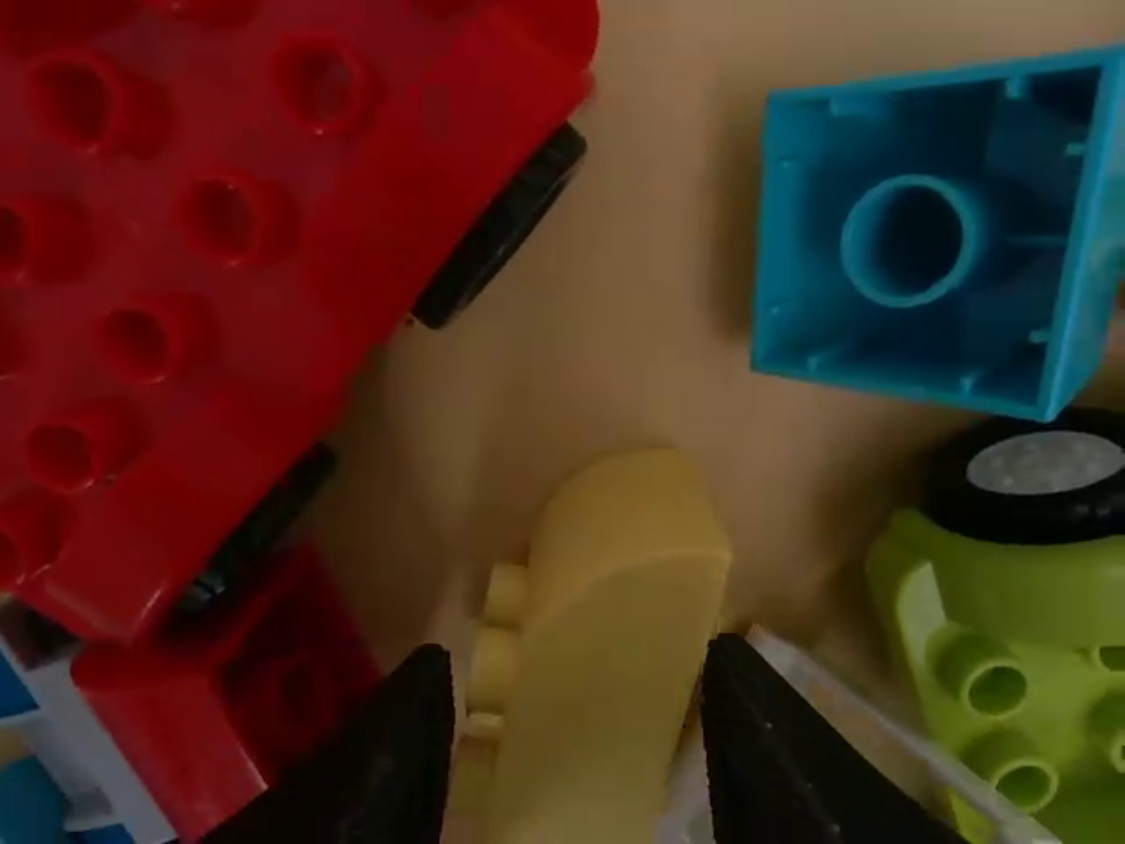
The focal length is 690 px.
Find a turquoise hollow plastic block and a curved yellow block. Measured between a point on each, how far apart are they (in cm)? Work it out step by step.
Turquoise hollow plastic block: at (943, 224), depth ≈ 7.5 cm
Curved yellow block: at (630, 552), depth ≈ 8.1 cm
Offset across the image ≈ 5.0 cm
Depth offset = 8.1 − 7.5 = 0.6 cm
Straight-line distance = √(offset across the image² + depth offset²) = √(5.0² + 0.6²) = 5.0 cm
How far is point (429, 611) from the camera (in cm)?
10.7
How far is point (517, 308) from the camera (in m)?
0.094
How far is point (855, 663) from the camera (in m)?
0.109
